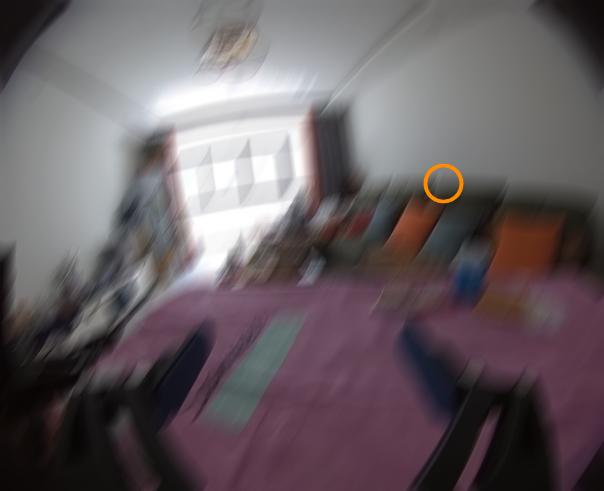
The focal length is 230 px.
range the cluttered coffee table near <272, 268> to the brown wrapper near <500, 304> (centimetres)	103
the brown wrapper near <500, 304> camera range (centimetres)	25
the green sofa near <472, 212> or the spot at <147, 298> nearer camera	green sofa near <472, 212>
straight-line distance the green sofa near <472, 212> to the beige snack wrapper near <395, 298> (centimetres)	145
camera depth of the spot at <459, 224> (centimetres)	126
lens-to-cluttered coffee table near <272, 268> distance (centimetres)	117
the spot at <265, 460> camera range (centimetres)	13
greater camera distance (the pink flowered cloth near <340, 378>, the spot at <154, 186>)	spot at <154, 186>
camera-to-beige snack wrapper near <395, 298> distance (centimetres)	32
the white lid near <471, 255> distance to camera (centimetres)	29
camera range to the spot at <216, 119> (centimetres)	296
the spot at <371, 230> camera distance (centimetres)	230
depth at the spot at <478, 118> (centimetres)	112
